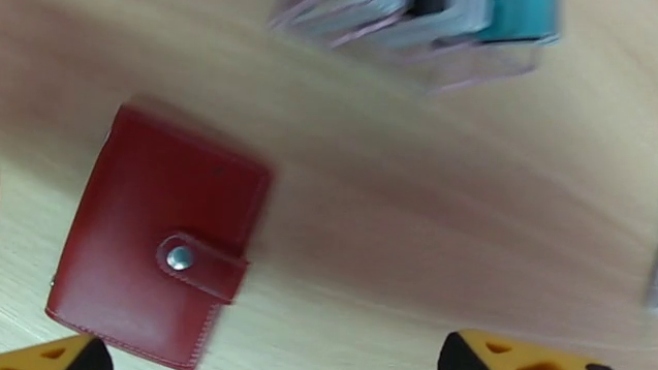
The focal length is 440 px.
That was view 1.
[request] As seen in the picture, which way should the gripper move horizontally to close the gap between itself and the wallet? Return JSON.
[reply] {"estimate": "left"}
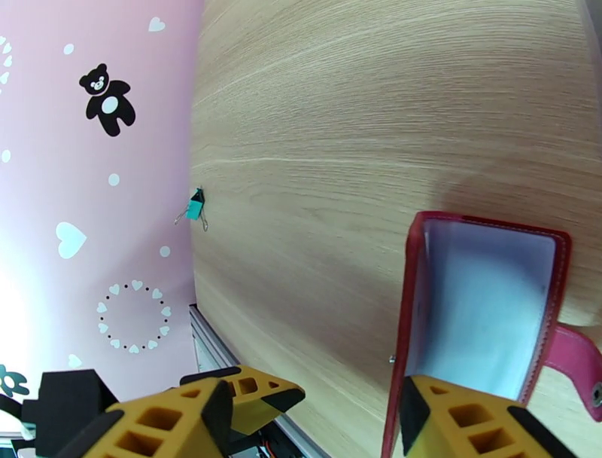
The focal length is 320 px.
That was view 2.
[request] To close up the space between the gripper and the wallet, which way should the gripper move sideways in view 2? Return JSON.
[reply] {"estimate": "right"}
